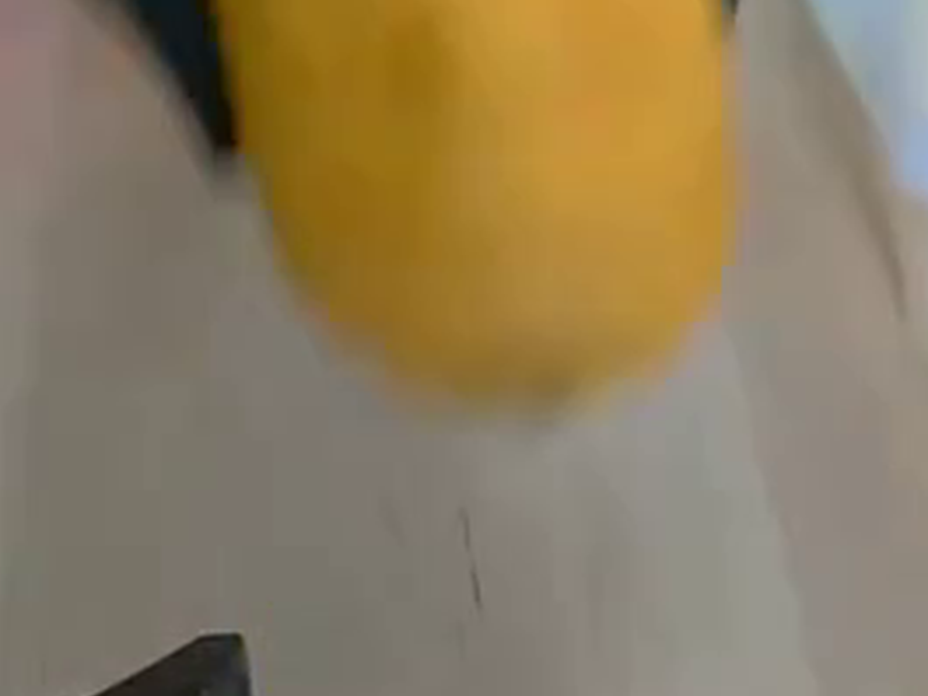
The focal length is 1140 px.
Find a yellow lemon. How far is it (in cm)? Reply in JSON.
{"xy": [471, 15], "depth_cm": 10.2}
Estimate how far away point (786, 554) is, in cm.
27.1
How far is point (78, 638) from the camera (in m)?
0.269
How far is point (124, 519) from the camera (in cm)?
28.3
